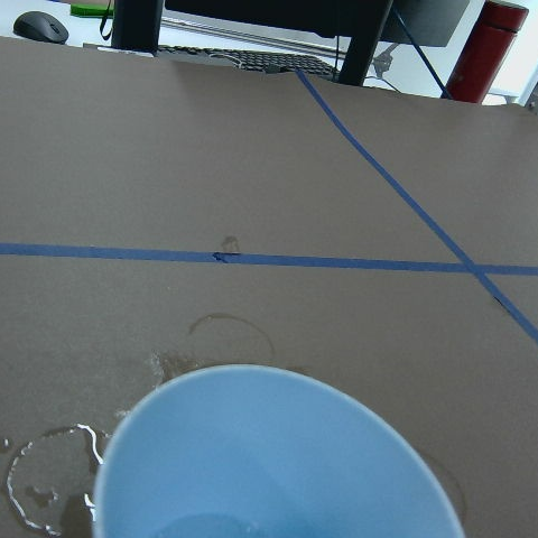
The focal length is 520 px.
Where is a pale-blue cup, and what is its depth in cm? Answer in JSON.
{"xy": [234, 451], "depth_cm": 14.3}
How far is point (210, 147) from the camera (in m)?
0.445
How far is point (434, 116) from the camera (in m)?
0.643
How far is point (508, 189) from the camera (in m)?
0.498
